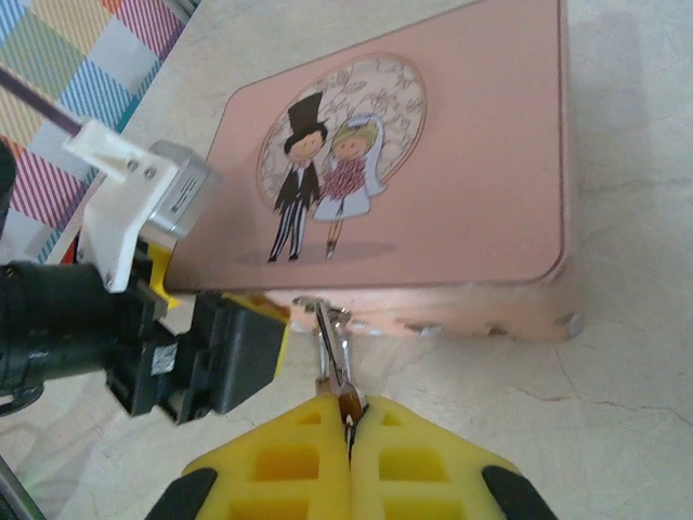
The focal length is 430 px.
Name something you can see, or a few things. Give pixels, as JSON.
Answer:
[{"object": "key", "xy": [334, 351]}]

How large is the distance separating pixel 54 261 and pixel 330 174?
1.696ft

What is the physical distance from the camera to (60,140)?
0.653 m

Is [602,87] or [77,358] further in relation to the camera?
[602,87]

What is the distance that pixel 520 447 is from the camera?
0.697ft

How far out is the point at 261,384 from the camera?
23.4cm

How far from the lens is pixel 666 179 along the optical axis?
0.755ft

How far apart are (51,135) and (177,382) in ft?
2.025

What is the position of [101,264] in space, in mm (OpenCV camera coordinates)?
(-120, 2, 211)

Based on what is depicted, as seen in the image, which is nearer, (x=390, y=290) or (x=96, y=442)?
(x=390, y=290)

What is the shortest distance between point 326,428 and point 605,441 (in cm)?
18.2

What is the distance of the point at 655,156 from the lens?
238 mm

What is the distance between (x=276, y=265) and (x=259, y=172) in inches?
3.03

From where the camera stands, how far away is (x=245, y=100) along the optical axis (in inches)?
12.84

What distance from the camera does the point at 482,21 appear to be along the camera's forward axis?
22.6cm

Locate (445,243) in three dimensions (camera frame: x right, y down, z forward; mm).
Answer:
(45, -8, 185)

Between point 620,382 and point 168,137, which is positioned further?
point 168,137

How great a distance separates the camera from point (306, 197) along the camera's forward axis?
24.3 centimetres
